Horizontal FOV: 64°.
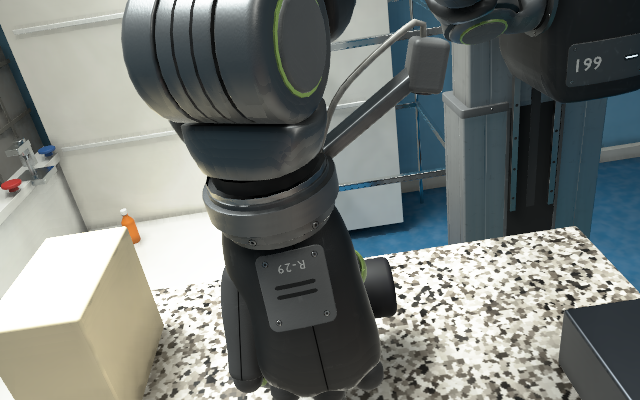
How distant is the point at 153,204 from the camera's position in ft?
6.307

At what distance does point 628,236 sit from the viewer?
183.3 cm

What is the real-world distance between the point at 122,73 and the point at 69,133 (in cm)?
29.6

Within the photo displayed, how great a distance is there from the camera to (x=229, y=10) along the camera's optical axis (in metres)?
0.179

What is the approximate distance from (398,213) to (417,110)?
0.411 meters

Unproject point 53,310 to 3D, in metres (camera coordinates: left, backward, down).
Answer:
(0.152, -0.295, 0.063)

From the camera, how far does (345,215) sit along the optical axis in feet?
6.549

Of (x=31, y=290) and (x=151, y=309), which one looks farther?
(x=151, y=309)

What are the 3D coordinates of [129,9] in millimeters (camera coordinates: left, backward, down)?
(74, -200, -74)

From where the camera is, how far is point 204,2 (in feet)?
0.604

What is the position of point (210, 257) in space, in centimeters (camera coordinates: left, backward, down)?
(35.5, -167.2, 18.6)

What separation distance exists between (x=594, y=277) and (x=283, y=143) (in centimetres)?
30.1

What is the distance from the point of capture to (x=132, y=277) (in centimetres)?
36.7

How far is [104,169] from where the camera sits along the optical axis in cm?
184.4

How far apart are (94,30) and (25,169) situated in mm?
512

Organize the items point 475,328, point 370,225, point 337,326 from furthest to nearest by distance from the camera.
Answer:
1. point 370,225
2. point 475,328
3. point 337,326

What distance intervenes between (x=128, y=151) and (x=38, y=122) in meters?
0.593

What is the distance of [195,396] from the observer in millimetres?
348

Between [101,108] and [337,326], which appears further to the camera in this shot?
[101,108]

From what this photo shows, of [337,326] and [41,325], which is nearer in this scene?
[337,326]

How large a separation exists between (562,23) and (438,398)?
20.32 inches

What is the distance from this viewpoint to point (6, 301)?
309 mm

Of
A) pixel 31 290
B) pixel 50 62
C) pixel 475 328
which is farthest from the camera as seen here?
pixel 50 62
